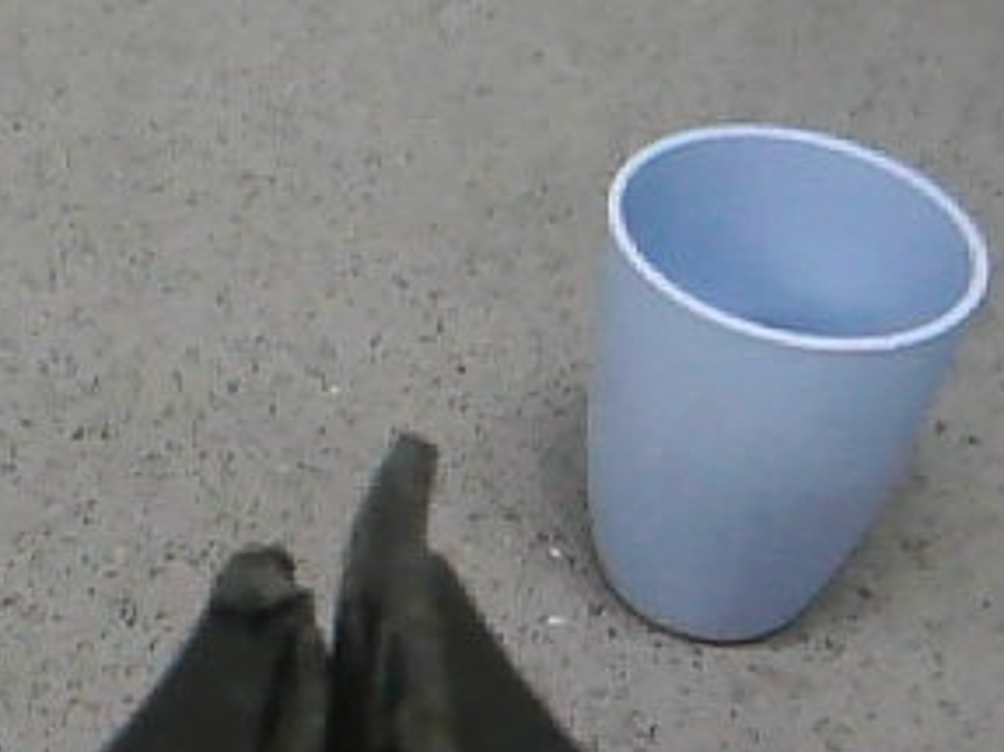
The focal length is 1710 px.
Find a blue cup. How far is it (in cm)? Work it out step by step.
Location: (792, 278)
Opposite edges: (748, 637), (811, 134)
Size in pixels = √((811 − 748)² + (637 − 134)²) = 507 px
True size ≈ 11.7 cm
Depth = focal length × true size / size in pixels = 1710 × 11.7 / 507 = 39.5 cm
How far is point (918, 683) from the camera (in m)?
0.403
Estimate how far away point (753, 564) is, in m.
0.382
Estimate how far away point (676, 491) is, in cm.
37.1
